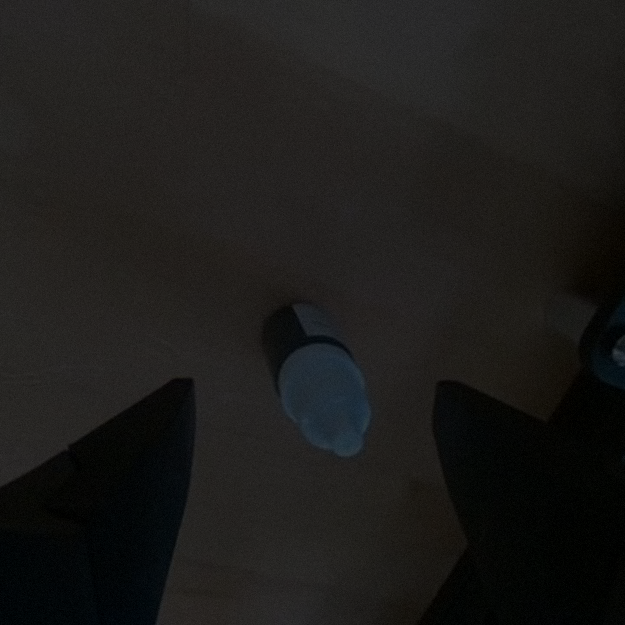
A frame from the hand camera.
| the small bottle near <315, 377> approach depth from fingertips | 0.3 inches |
